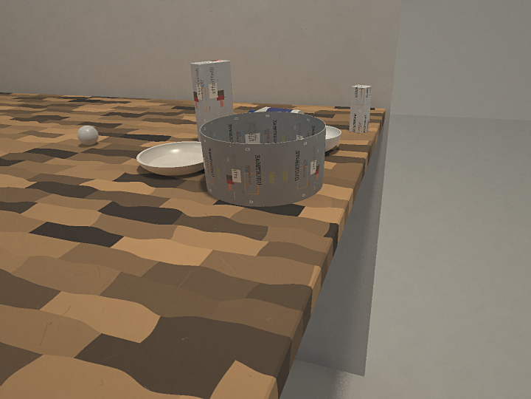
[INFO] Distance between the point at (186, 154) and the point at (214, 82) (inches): 5.6
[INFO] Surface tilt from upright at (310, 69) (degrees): 0
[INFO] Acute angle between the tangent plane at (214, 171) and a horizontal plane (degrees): 88
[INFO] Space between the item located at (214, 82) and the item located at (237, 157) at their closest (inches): 5.0
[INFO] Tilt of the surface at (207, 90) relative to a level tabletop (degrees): 90
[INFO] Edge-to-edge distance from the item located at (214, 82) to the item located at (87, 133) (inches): 7.7
